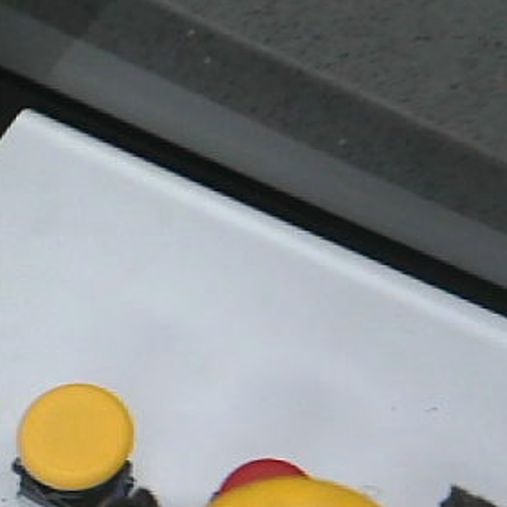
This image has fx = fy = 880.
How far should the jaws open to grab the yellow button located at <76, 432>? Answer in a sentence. Width-wise, the yellow button located at <76, 432> comes in at 3.7 centimetres.
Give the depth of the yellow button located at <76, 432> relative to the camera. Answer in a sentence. The photo places the yellow button located at <76, 432> at a depth of 30.0 centimetres.
